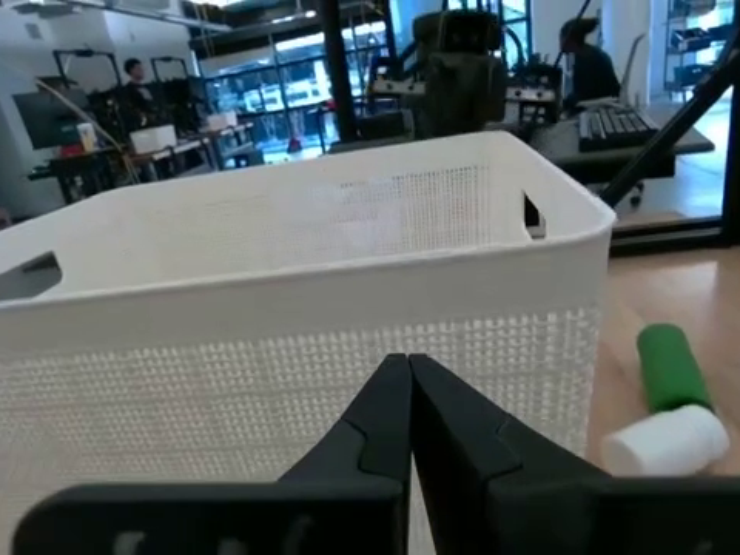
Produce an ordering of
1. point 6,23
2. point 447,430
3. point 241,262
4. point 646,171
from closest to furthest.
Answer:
point 447,430 < point 241,262 < point 646,171 < point 6,23

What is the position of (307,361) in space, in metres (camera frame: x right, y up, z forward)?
(-0.022, -0.030, 0.175)

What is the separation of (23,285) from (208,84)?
195.08 inches

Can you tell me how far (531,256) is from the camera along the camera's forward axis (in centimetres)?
15.2

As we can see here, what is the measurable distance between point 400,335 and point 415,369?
0.071 metres

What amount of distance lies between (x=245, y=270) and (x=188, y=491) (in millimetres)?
443

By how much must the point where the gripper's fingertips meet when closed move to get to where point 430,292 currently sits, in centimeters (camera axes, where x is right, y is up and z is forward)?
(1.2, 1.6, 5.0)

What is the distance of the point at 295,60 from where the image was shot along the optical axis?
467.4 centimetres

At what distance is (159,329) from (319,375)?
59mm

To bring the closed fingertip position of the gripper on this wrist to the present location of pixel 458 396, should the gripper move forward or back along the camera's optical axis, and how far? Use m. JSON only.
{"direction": "back", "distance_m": 0.027}

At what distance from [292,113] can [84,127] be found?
6.048ft

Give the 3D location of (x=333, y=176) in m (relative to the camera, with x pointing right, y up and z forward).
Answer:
(-0.032, 0.087, 0.431)

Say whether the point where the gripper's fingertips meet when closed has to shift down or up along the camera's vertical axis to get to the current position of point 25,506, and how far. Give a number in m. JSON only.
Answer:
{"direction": "down", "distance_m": 0.089}

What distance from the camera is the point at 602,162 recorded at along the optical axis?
947mm

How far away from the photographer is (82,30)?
15.780 feet

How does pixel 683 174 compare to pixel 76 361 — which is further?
pixel 683 174

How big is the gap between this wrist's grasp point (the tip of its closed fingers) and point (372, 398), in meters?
0.028

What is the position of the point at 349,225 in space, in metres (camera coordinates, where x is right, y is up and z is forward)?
(-0.019, 0.045, 0.441)

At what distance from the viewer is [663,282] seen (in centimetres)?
58.7

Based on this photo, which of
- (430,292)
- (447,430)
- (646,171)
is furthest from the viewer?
(646,171)

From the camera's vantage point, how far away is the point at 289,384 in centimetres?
18.1

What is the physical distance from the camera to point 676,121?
2.036 feet

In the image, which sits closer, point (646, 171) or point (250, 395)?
point (250, 395)

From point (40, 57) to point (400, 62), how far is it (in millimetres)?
5702

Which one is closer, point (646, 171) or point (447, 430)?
point (447, 430)

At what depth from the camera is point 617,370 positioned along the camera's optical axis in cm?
44.6

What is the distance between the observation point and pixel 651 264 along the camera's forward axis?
64.3 centimetres
